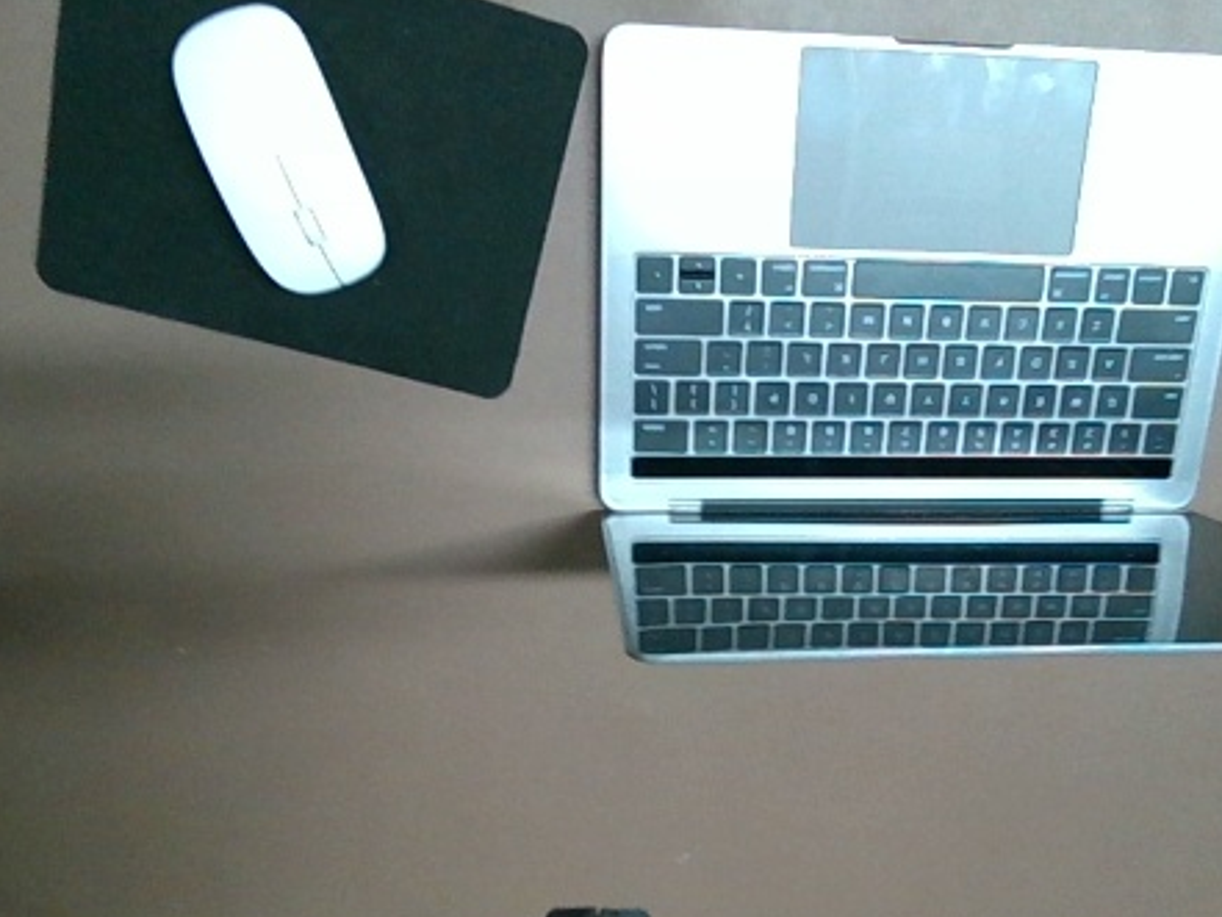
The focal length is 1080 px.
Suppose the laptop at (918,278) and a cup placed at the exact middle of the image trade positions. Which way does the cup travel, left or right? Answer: Right.
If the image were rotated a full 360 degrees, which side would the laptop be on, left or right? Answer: Right.
